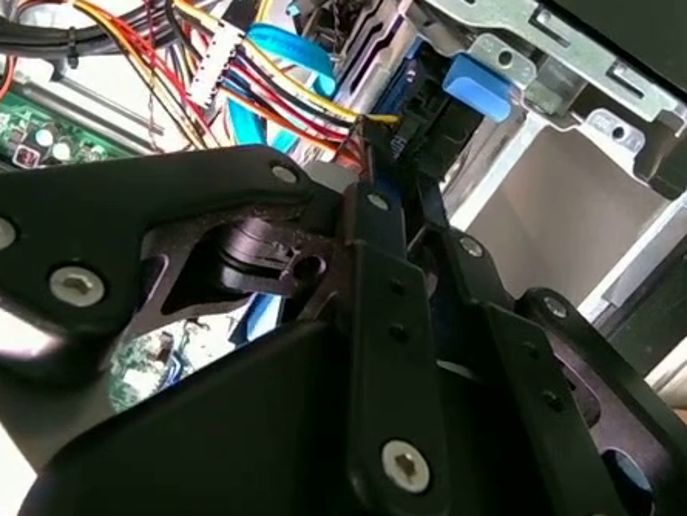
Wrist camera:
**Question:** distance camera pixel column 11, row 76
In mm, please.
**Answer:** About 275 millimetres

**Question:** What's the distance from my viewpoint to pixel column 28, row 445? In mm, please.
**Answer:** About 64 millimetres

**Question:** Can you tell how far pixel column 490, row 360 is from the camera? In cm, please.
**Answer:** About 9.3 centimetres

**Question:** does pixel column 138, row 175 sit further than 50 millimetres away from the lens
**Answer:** Yes

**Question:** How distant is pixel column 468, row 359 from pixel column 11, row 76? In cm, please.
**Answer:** About 26.5 centimetres

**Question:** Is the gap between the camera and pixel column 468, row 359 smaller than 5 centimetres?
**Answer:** No

